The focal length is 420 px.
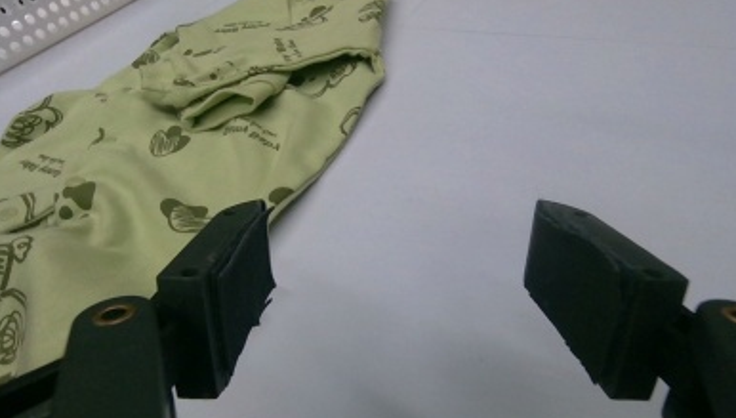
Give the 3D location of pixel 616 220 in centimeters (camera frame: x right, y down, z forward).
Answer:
(11.0, 0.5, 18.3)

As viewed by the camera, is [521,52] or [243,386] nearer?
[243,386]

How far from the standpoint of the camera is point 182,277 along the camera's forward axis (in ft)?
0.220

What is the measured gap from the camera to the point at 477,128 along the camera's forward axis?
0.240m

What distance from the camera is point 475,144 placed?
0.761 ft

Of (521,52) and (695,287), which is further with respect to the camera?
(521,52)

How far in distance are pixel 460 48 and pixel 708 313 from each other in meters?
0.279

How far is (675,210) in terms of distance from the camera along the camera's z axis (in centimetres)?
18.2

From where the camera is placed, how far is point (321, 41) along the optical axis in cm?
32.2

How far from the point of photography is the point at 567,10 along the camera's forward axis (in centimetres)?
32.3

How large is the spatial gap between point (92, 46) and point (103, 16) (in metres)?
0.079

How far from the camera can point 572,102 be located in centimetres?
24.5

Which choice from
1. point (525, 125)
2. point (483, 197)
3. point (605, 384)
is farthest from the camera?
point (525, 125)

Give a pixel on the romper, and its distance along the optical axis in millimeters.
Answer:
(153,159), 263 millimeters

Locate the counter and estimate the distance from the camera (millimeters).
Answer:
(552, 109), 243 millimeters

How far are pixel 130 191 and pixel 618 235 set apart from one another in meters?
0.229

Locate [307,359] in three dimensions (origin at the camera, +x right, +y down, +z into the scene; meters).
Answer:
(-0.023, 0.059, 0.160)

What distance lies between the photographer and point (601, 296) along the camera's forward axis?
0.242 feet

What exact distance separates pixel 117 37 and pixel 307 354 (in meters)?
0.429
